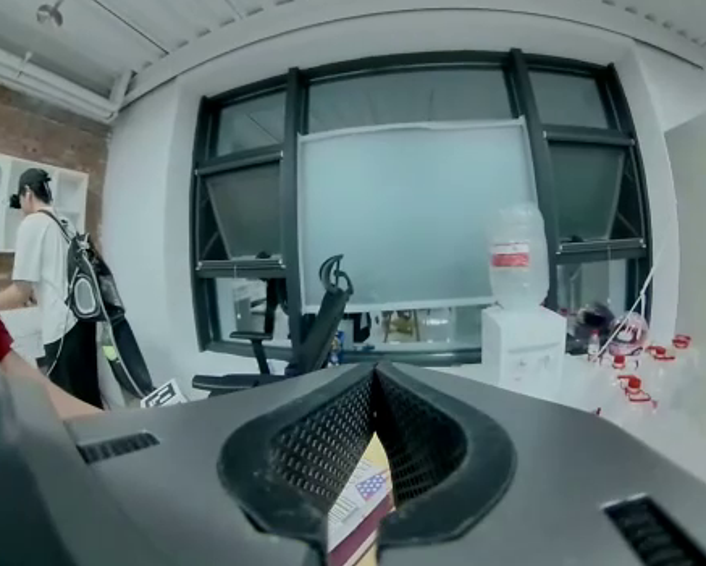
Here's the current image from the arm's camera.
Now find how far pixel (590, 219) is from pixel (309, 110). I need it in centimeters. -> Pixel (309, 110) and pixel (590, 219) are 229 cm apart.
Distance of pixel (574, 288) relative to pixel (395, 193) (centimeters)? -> The vector from pixel (395, 193) to pixel (574, 288) has a length of 160 cm.
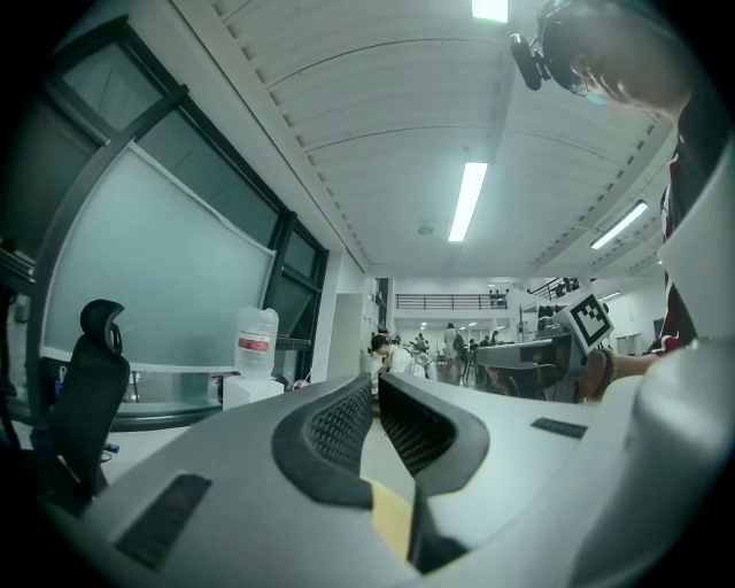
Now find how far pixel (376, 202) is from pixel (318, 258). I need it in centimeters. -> Pixel (318, 258) and pixel (376, 202) are 123 cm apart.
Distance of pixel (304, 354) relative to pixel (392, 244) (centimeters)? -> The vector from pixel (392, 244) to pixel (304, 354) has a length of 225 cm.
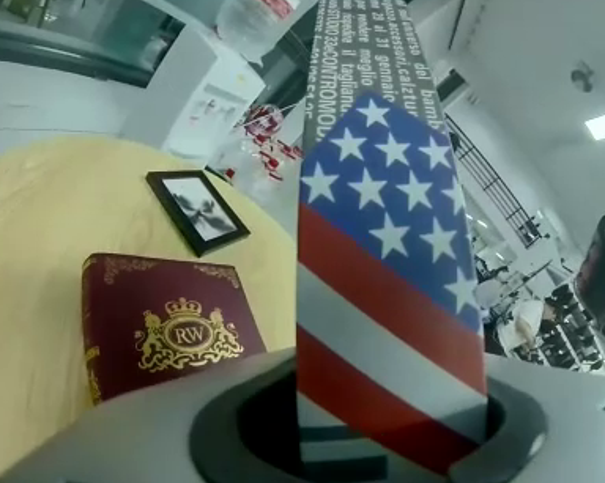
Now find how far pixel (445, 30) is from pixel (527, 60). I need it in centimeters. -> Pixel (527, 60) and pixel (445, 30) are 92 cm apart.
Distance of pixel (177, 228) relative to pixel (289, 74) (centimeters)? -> The vector from pixel (289, 74) to pixel (177, 228) has a length of 217 cm.
